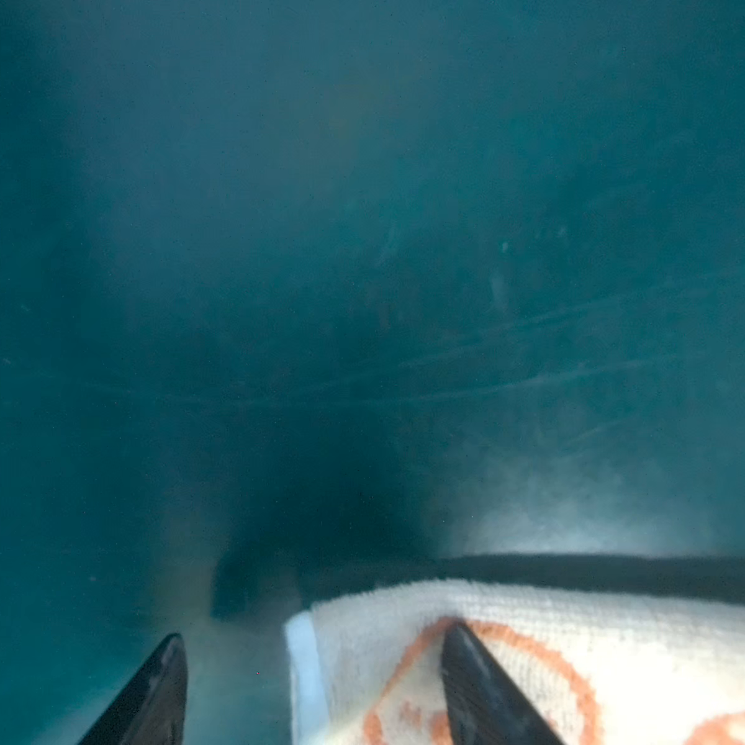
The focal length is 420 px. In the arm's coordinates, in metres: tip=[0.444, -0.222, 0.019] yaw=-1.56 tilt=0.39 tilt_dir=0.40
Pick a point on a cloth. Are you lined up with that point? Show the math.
Cloth: at (631, 668)
Going straight down, the gripper lands at: (310, 636)
Offset right in the picture: about 0.069 m
Offset up in the picture: about -0.001 m
Picture right, in the arm's axes = (cos(yaw), sin(yaw)) = (cos(-1.56), sin(-1.56)) = (0.011, -1.000)
Picture up, in the arm's axes = (-sin(yaw), cos(yaw)) = (1.000, 0.011)
Move = offset right * picture right + offset up * picture up = 0.069 * (0.011, -1.000) + (-0.001) * (1.000, 0.011) = (0.000, -0.069) m
Goal = tip + move = (0.444, -0.222) + (0.000, -0.069) = (0.444, -0.291) m
Length of the move = sqrt(0.000^2 + (-0.069)^2) = 0.069 m
Lined up (within 0.02 m)? 0.069 >= 0.02, so no
